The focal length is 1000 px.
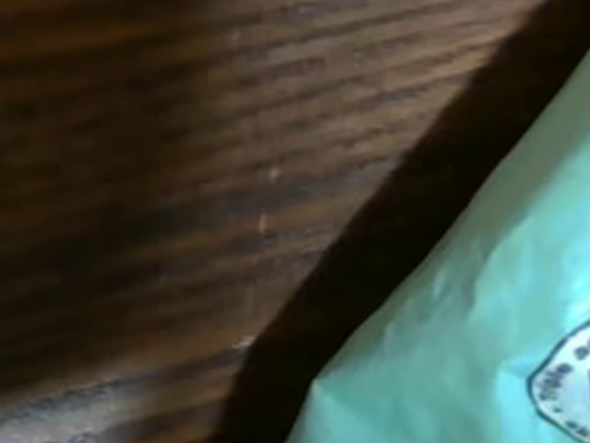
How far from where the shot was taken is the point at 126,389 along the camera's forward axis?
0.080 m

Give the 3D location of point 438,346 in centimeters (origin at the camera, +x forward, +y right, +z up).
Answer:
(7.2, 1.0, -0.9)

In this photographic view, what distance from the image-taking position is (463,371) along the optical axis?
0.238 feet

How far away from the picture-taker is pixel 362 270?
0.082 metres

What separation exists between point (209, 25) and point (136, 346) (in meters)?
0.026

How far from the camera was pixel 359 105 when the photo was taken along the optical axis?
0.076 m

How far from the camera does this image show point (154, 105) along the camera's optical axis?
0.071m

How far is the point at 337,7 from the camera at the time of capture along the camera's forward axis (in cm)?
7.3

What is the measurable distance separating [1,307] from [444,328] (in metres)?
0.033

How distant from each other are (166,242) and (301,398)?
0.065ft

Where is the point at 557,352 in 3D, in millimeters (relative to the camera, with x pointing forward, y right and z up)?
(73, 19, -10)

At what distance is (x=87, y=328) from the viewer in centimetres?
7.7

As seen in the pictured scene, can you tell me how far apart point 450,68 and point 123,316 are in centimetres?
3.1

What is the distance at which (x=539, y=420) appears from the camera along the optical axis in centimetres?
7.4

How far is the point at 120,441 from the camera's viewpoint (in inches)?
3.21

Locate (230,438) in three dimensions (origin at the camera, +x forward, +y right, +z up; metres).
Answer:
(0.085, -0.006, -0.019)

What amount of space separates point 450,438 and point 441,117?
0.025 metres
